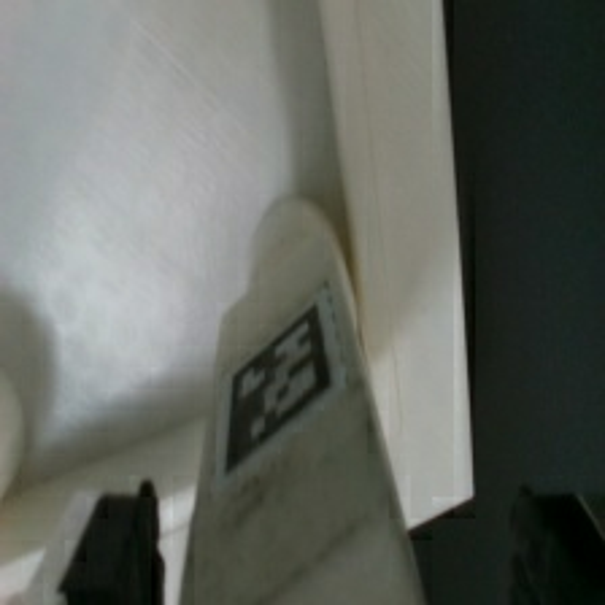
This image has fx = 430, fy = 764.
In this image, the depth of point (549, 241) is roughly 14.7 cm.
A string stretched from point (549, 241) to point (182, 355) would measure 12.7 cm.
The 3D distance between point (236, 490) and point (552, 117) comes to 12.5 cm.
